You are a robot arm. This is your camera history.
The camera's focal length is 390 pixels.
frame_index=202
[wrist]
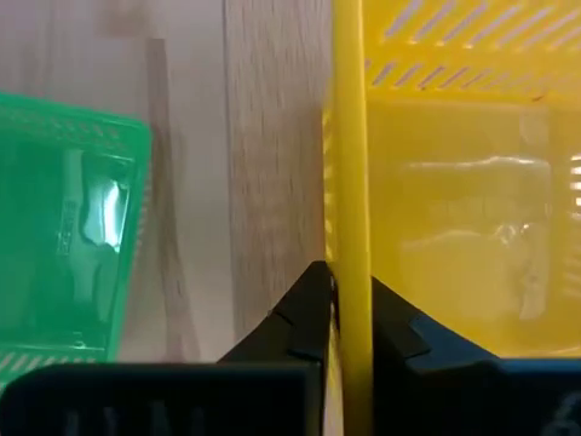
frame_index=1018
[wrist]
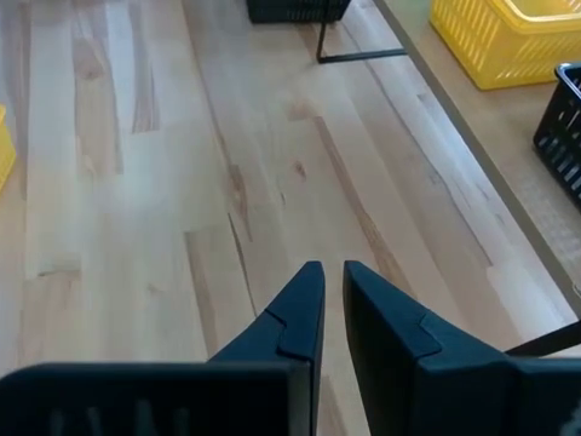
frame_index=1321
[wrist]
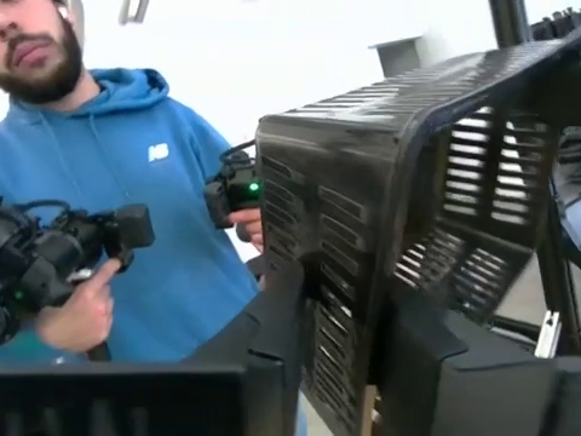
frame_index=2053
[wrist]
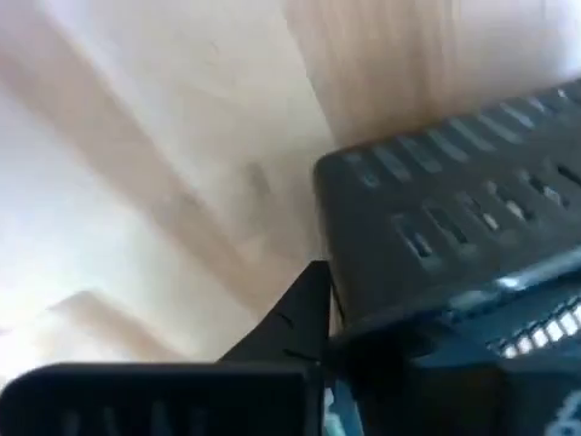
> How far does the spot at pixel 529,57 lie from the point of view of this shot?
~12.8 cm.
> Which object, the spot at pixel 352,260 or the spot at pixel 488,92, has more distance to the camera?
The spot at pixel 488,92.
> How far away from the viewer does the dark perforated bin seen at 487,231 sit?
~8.4 cm.
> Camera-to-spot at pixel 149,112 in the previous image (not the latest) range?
~64.1 cm.
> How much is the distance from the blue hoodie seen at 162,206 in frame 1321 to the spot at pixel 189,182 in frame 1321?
~5.8 cm.
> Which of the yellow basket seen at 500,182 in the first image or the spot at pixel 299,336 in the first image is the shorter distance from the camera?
The spot at pixel 299,336 in the first image.
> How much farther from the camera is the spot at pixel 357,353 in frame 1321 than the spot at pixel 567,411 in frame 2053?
5.6 cm.
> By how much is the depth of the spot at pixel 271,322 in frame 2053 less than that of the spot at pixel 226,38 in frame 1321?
210.7 cm.
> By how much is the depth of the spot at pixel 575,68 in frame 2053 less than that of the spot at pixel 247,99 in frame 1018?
32.5 cm.
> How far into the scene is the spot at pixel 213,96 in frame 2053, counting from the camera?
~10.3 cm.
